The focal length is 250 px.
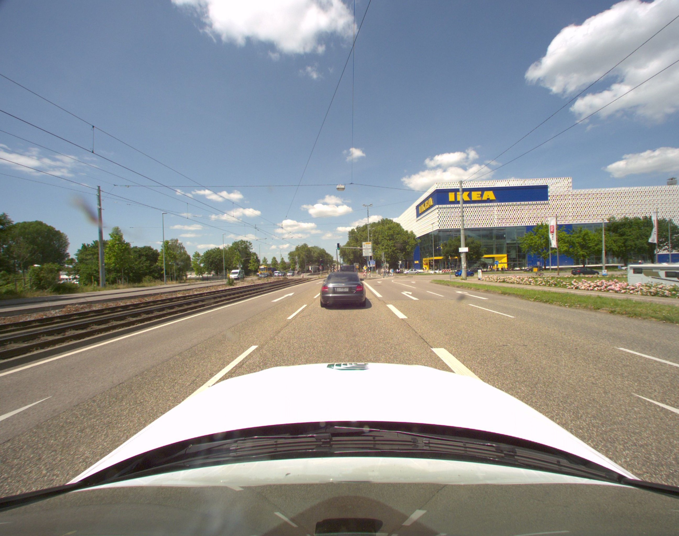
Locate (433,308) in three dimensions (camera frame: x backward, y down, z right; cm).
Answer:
(-938, 154, 329)

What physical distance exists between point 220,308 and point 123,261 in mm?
34389

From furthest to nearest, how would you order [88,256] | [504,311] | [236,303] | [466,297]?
[88,256], [466,297], [236,303], [504,311]

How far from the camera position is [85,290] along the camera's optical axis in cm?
2704

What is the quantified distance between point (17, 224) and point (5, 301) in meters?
6.30

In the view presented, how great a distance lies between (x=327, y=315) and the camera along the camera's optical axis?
27.3 ft

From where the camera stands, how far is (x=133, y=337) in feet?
19.6

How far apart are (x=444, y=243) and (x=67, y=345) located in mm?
81288

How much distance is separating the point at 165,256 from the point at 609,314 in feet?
186

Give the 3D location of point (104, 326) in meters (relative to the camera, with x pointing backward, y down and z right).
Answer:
(-8.34, 1.94, -7.89)

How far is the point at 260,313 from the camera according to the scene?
9181mm

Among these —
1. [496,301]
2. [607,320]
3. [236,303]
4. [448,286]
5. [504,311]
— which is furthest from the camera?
[448,286]

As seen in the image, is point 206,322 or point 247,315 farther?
point 247,315

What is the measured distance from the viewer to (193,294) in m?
20.2

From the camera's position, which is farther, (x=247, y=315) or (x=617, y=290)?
(x=617, y=290)

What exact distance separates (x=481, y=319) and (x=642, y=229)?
105m

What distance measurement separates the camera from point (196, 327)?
6939mm

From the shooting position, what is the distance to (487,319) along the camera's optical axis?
736cm

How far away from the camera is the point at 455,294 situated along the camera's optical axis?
47.0 feet

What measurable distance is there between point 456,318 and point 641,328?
4.10 m

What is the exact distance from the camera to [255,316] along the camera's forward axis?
336 inches

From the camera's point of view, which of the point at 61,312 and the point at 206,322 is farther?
the point at 61,312

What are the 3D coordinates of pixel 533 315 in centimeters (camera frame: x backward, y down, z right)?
(-785, 150, 584)
